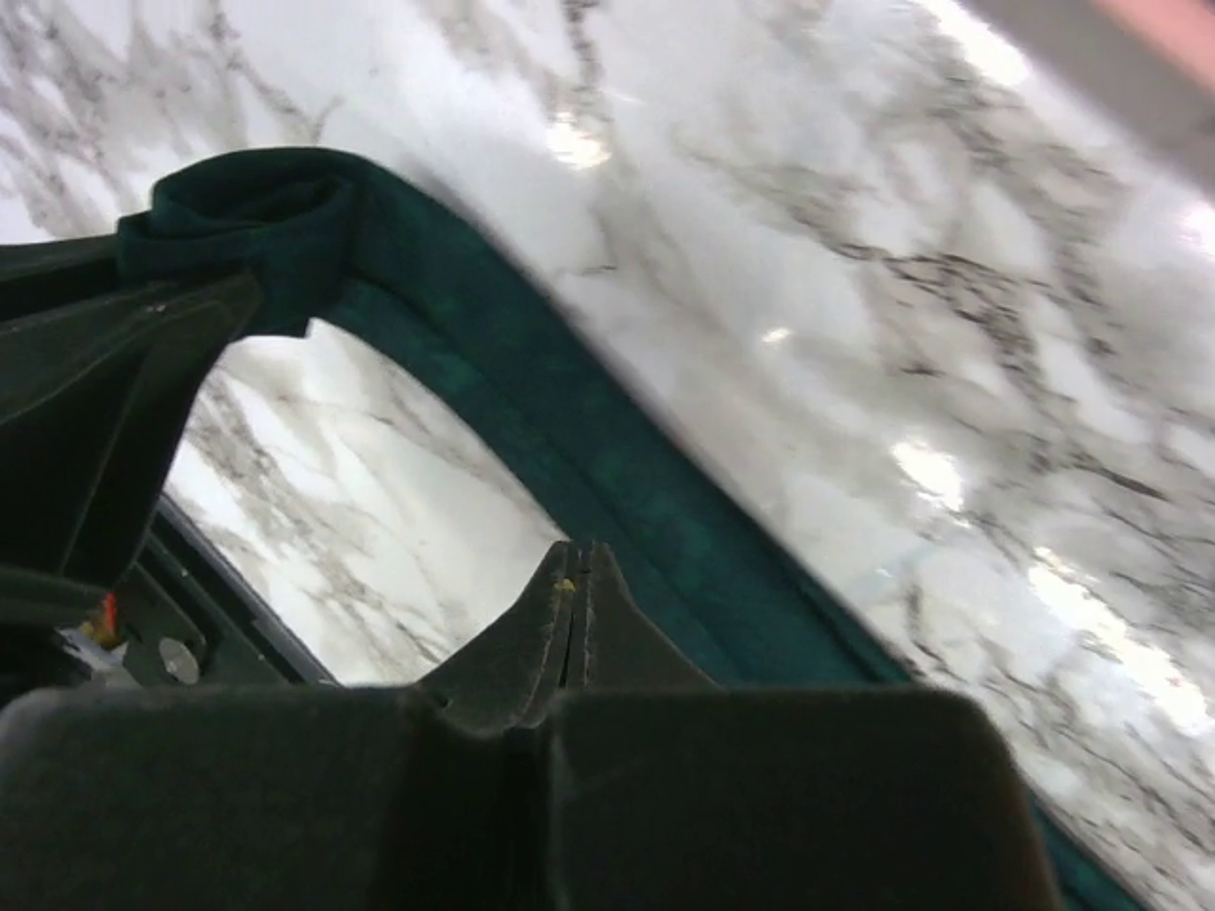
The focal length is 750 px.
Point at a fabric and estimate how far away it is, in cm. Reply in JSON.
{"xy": [355, 251], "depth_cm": 21.6}
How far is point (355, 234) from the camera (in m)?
0.211
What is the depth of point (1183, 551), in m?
0.165
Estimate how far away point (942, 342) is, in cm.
17.2
